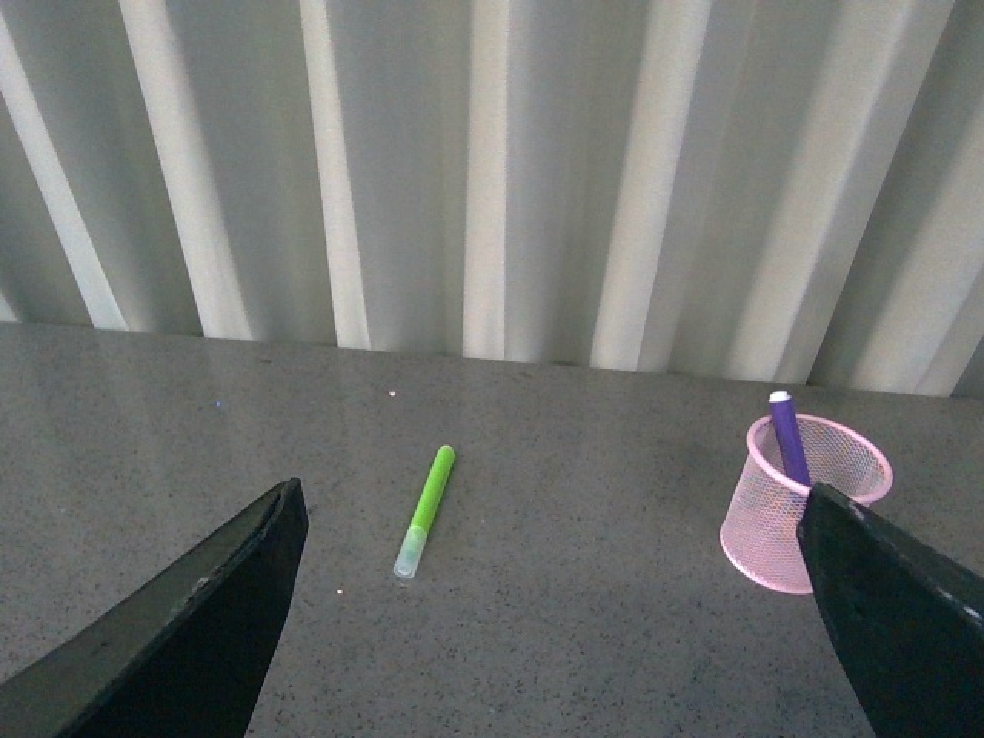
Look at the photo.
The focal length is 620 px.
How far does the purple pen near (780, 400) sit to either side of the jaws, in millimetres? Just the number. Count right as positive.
193
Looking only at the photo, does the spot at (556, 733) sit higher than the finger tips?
no
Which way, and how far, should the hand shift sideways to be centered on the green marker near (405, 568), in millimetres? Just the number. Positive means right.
-69
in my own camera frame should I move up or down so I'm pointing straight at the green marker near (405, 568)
down
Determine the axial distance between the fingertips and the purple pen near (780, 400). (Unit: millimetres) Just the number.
284
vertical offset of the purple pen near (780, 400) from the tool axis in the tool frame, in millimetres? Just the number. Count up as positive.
-158
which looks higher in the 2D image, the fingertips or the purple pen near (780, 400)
the purple pen near (780, 400)
